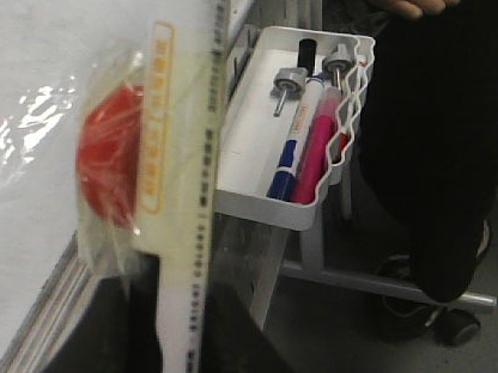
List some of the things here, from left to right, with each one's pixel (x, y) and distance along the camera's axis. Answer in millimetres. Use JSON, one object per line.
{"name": "white plastic tray", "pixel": [251, 139], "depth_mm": 468}
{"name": "blue and white marker", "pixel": [283, 184], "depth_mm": 421}
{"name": "metal bolt", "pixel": [289, 83], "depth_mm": 500}
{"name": "pink marker", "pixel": [325, 123], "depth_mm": 464}
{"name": "metal bolt", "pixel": [339, 61], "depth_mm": 512}

